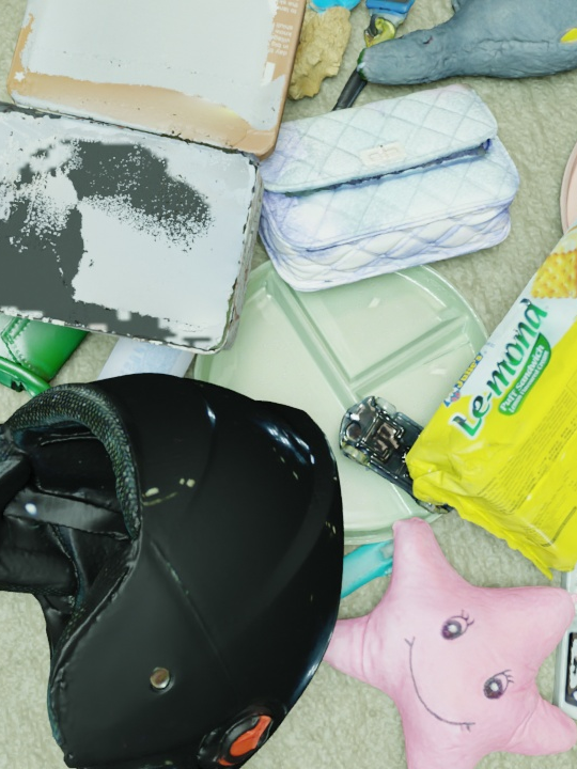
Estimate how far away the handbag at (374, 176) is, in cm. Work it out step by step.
Opposite edges: (259, 226), (517, 167)
Actual span ~ 19.6 cm
Apparent span = sqrt((517 - 259)**2 + (226 - 167)**2) = 265 px
Focal length ~ 980 px
Distance from the camera = focal length * actual span / apparent span = 980 * 19.6 / 265 = 72.5 cm
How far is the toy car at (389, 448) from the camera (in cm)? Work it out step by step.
Opposite edges: (339, 435), (450, 508)
Actual span ~ 9.5 cm
Apparent span = sqrt((450 - 339)**2 + (508 - 435)**2) = 133 px
Distance from the camera = focal length * actual span / apparent span = 980 * 9.5 / 133 = 70.0 cm
